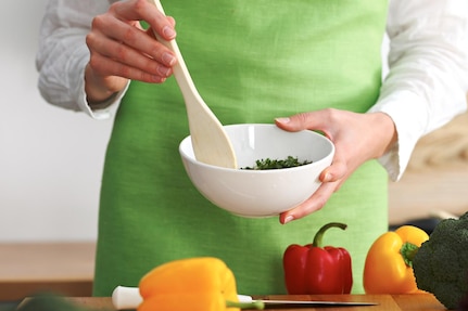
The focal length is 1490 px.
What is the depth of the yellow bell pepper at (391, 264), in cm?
139.9
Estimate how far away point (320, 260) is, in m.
1.478
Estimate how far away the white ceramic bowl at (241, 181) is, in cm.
135.9
